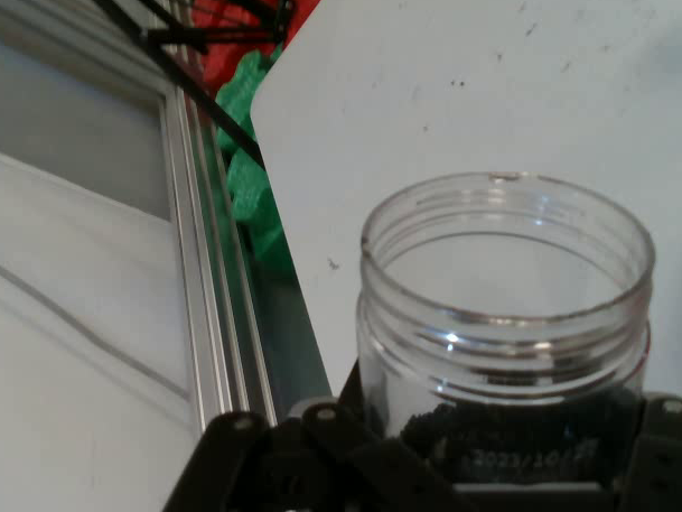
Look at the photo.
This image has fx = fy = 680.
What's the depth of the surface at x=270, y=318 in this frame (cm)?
about 84.9 cm
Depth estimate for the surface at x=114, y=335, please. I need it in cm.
about 69.1 cm
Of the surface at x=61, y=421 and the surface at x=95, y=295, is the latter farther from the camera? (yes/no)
yes
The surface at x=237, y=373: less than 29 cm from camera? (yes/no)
no
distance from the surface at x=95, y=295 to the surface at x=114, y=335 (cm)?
about 5.3 cm
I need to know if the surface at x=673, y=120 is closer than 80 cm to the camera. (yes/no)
yes
